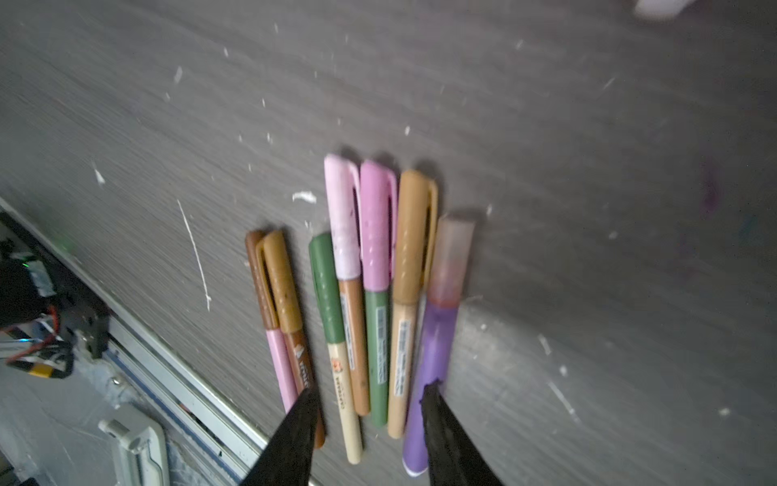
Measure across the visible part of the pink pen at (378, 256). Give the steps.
True size: about 13.6 cm
Endpoints: (378, 164), (378, 427)
Apparent size = 427 - 164 = 263 px
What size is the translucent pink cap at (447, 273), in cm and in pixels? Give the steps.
True size: about 3.7 cm
Endpoints: (441, 306), (457, 219)
Apparent size = sqrt((457 - 441)^2 + (306 - 219)^2) = 88 px
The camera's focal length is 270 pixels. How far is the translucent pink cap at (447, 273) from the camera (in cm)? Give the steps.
Depth = focal length * true size / apparent size = 270 * 3.7 / 88 = 11.4 cm
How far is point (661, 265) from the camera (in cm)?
10.1
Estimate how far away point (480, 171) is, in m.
0.12
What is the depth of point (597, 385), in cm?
11.7
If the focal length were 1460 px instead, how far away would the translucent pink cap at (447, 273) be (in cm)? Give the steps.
Depth = focal length * true size / apparent size = 1460 * 3.7 / 88 = 61.4 cm
